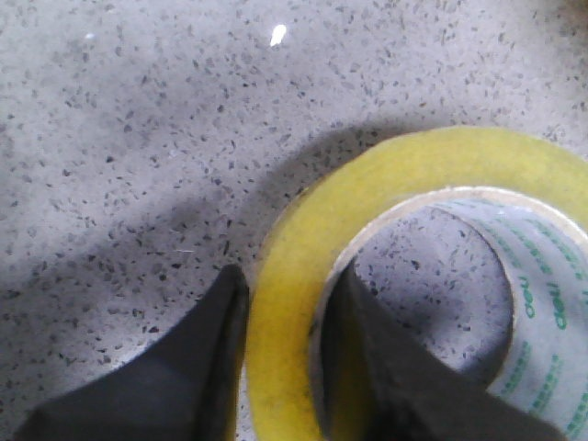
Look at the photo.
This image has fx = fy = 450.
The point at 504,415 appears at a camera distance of 2.5 inches.
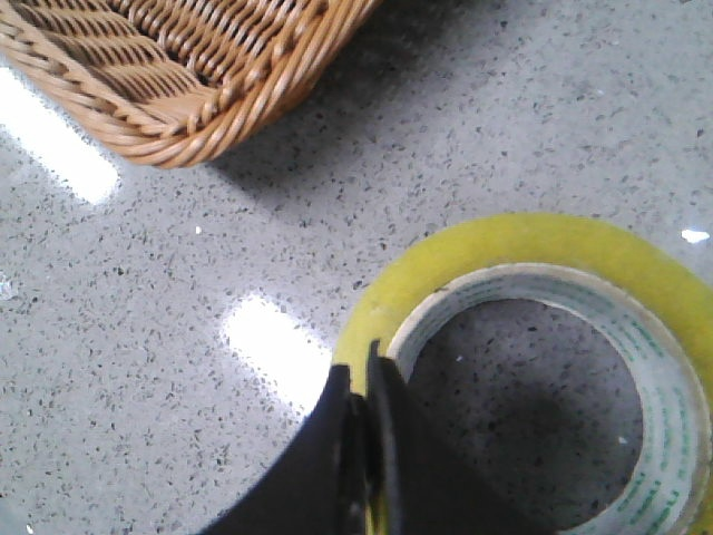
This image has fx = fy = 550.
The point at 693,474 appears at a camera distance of 5.2 inches.
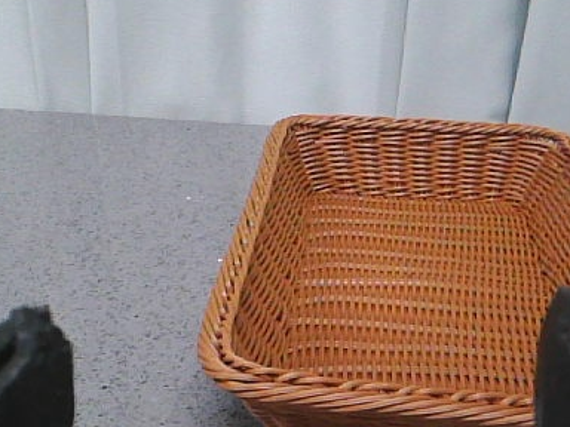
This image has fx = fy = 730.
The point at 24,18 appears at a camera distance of 28.6 inches.
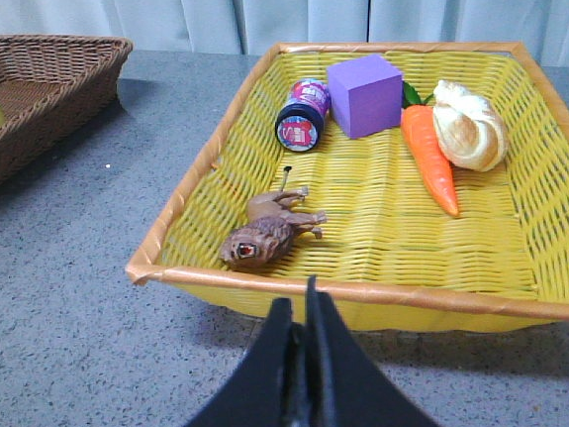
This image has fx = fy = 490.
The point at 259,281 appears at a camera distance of 10.7 inches.
